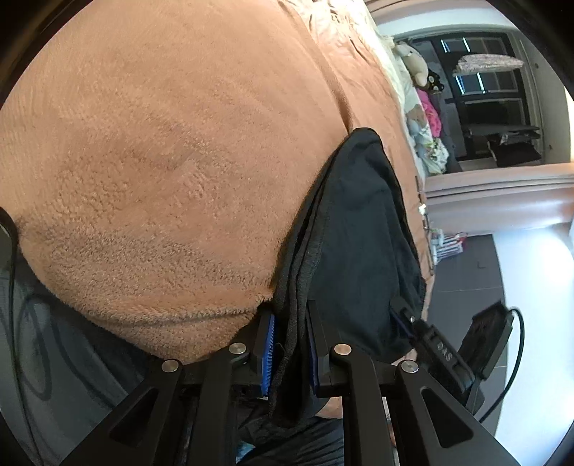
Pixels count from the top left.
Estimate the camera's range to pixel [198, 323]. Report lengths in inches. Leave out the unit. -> 3.6
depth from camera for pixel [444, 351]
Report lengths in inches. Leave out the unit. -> 7.1
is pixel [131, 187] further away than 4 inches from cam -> No
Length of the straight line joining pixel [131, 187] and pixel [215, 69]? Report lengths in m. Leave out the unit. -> 0.103
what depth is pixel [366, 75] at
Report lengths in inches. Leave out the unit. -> 18.4
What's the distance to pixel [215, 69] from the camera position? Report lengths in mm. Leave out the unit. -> 107
